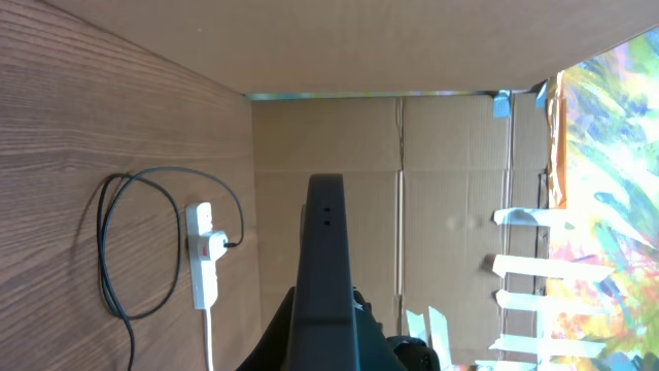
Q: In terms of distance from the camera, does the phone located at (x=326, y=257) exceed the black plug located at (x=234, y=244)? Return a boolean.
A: False
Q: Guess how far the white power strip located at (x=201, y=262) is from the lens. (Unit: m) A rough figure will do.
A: Around 0.63 m.
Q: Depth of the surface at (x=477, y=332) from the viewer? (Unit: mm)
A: Around 990 mm.
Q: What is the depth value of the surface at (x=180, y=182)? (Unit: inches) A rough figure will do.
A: Around 24 in.
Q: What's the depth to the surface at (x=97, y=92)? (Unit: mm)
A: Around 413 mm.
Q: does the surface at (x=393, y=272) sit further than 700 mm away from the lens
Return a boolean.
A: True
